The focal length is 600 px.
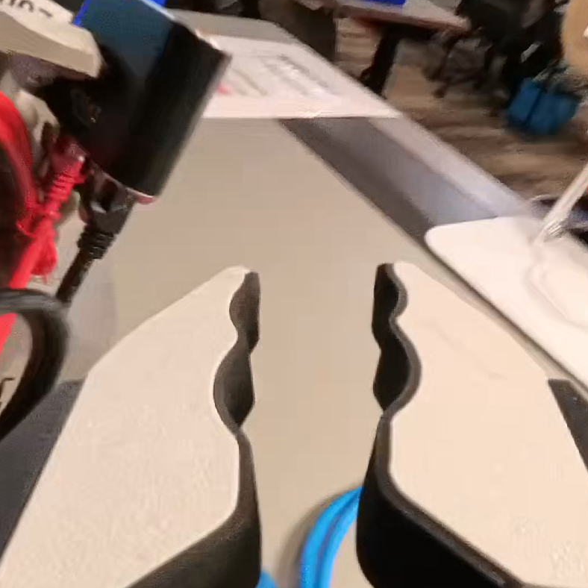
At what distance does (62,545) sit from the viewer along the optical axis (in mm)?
70

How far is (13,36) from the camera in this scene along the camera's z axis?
0.200 m

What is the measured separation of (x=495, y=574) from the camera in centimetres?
6.4

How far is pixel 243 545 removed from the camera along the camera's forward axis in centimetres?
7.3

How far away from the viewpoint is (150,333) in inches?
4.16

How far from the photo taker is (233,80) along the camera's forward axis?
0.669 metres

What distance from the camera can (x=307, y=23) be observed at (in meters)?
2.416

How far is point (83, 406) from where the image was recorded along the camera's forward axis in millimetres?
90

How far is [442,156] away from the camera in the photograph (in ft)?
2.135
